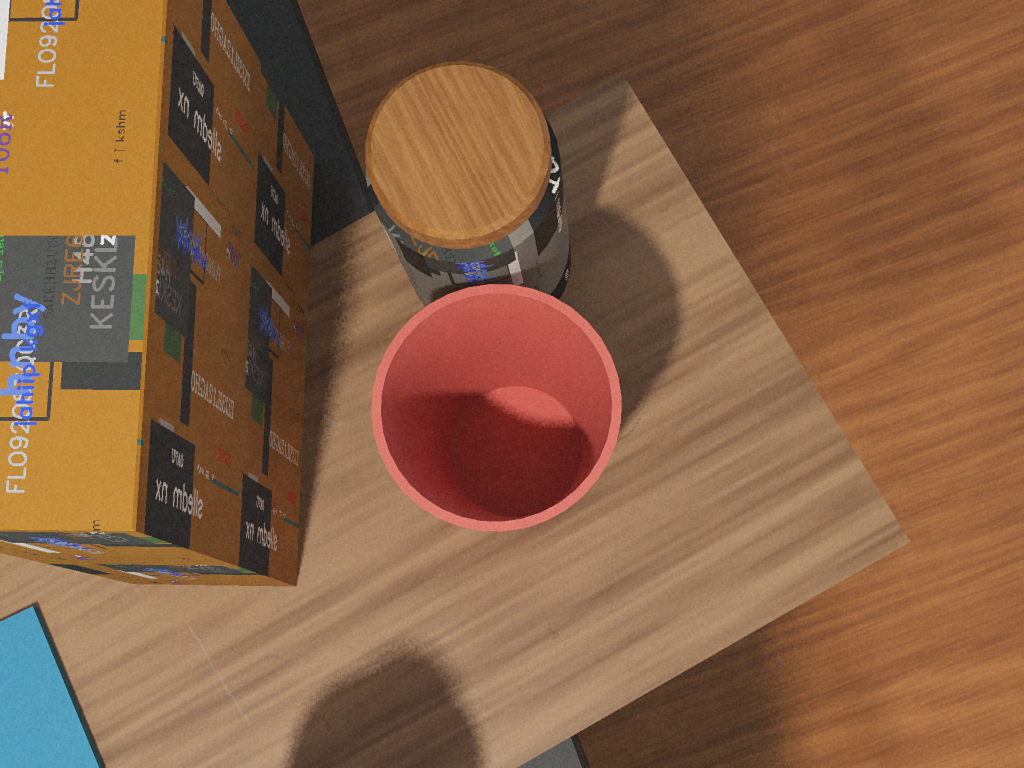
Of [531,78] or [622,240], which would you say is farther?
[531,78]

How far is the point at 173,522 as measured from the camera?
452 mm

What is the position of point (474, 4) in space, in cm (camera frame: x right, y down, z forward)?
(-3.1, -31.6, 139.9)

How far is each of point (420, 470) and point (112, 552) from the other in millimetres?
118

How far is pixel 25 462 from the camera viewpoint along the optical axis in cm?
42.1

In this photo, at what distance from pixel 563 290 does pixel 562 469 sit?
6.7 centimetres

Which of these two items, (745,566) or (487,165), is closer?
(487,165)

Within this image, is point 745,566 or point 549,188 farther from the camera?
point 745,566

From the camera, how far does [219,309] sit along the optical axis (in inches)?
19.75

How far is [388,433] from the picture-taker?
1.755ft

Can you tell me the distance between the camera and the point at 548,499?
620 millimetres

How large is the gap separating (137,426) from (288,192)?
20.0cm

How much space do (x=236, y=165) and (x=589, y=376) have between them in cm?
13.4

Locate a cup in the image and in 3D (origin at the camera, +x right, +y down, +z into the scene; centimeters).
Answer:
[496, 407], at (-0.6, 0.9, 62.7)

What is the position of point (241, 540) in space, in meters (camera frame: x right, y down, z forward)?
(-0.086, 0.050, 0.533)

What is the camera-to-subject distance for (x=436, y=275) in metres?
0.544

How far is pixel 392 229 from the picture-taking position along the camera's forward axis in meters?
0.522

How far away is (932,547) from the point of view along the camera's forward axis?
1293 millimetres
